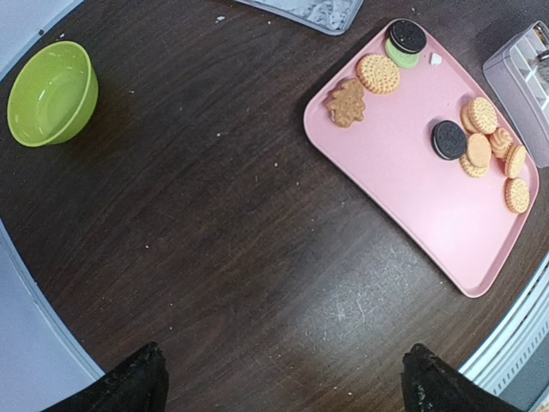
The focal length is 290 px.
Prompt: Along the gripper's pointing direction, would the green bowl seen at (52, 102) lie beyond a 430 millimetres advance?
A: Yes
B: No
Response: B

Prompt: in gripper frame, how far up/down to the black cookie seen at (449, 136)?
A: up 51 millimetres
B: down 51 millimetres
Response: A

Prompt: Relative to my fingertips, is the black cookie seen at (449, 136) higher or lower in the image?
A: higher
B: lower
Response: A

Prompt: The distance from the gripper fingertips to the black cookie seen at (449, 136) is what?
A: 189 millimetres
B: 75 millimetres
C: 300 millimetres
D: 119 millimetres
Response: C

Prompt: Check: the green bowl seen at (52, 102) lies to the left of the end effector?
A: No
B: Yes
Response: B

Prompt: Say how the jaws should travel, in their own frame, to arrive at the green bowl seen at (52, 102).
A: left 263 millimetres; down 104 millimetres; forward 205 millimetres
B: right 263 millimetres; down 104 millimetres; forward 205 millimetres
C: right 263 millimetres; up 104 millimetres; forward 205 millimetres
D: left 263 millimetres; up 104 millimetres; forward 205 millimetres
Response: D

